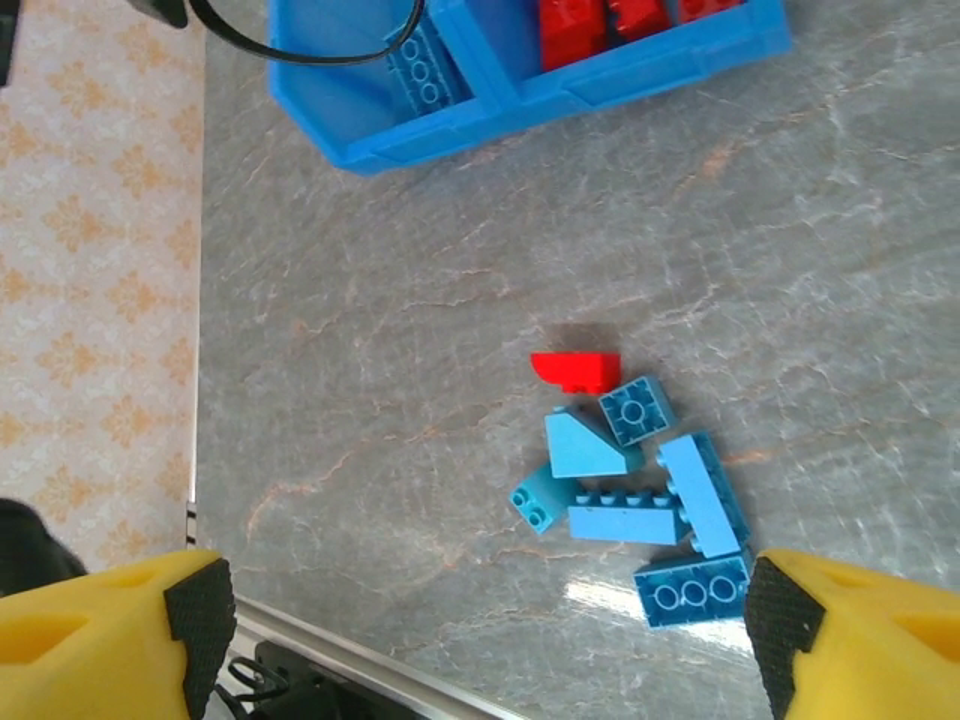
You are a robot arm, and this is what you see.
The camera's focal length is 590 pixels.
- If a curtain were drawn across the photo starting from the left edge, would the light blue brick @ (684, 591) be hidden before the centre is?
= no
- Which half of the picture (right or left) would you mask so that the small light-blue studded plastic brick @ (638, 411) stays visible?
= left
